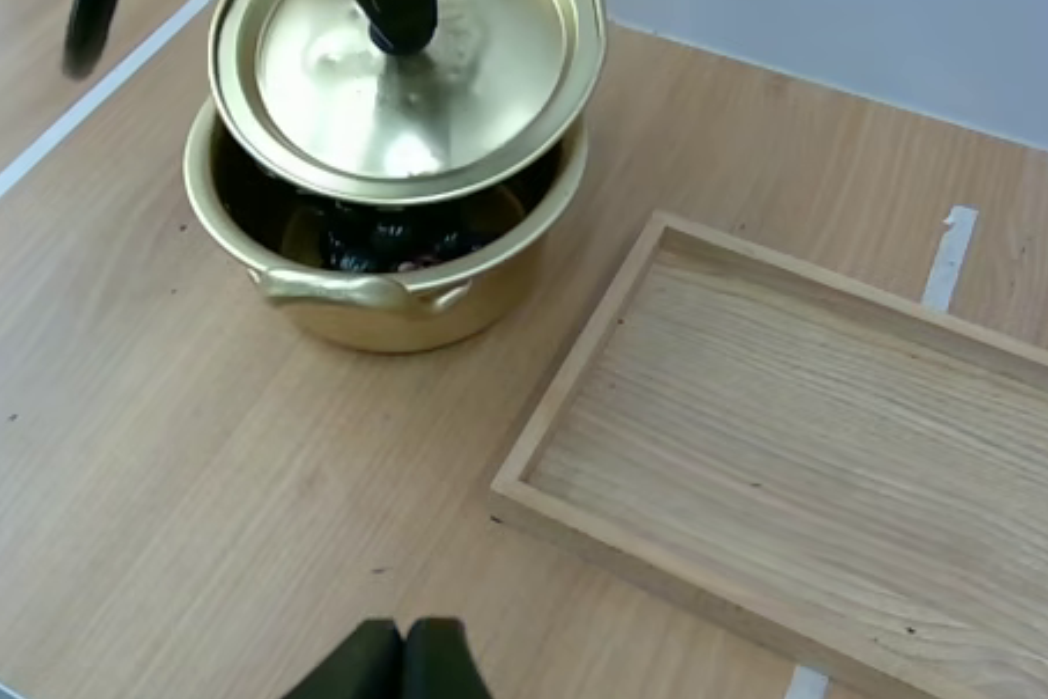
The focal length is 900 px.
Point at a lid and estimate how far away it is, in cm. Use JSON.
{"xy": [357, 123], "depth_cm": 34.5}
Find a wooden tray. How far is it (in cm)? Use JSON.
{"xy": [984, 528], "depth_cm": 34.2}
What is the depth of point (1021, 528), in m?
0.341
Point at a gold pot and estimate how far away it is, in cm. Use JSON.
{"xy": [382, 313], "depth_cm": 34.6}
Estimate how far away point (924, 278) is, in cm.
41.5
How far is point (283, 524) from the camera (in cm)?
35.8
